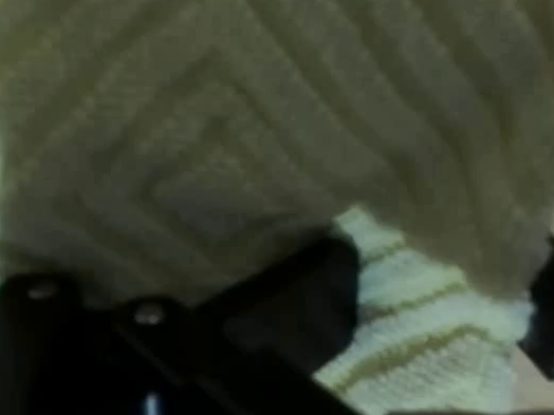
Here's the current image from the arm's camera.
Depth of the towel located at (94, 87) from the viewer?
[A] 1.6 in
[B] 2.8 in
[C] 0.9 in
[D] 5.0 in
D

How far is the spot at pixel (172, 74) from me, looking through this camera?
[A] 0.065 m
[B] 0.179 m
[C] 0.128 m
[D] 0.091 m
C

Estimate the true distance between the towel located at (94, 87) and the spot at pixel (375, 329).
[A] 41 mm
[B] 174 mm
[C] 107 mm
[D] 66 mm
D

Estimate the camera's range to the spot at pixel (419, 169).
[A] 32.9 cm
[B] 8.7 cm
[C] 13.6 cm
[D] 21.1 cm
C

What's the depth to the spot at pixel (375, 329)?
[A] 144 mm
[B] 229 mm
A

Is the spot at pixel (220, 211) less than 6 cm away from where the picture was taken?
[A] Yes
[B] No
B

